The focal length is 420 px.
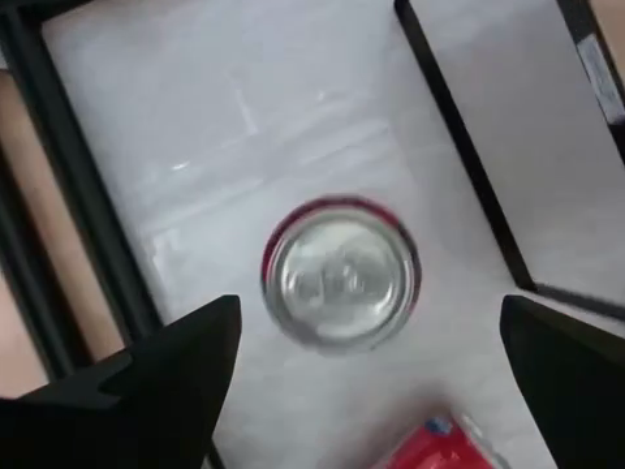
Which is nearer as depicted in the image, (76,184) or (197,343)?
(197,343)

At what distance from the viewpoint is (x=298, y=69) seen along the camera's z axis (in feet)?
0.903

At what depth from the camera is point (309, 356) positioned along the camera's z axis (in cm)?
27.8

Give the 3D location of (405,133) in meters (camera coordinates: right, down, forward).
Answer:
(0.061, -0.066, 0.273)

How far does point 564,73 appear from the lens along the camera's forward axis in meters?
0.267

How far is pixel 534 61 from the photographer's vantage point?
0.268 meters

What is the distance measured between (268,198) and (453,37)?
6.28 inches

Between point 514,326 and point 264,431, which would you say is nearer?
point 514,326

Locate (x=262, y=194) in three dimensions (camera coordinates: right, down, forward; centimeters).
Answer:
(-3.2, -2.6, 27.8)

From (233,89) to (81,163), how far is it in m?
0.106

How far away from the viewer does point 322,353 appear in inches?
10.92

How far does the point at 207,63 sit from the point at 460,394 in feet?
0.899

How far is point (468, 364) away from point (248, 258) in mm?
161

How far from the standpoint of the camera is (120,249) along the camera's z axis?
0.878 feet

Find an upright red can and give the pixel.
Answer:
(343, 276)

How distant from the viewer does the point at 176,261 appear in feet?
0.919

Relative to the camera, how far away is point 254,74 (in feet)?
0.908

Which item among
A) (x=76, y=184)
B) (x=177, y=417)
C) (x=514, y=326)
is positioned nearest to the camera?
(x=177, y=417)
